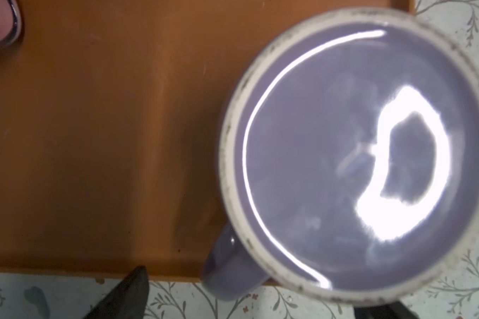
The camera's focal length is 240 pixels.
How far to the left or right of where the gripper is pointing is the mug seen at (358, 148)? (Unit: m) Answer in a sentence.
To line the gripper up with the mug seen at (358, 148), it needs to move 0.030 m right.

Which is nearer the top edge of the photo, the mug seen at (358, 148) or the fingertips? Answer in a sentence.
The mug seen at (358, 148) is nearer the top of the photo than the fingertips.

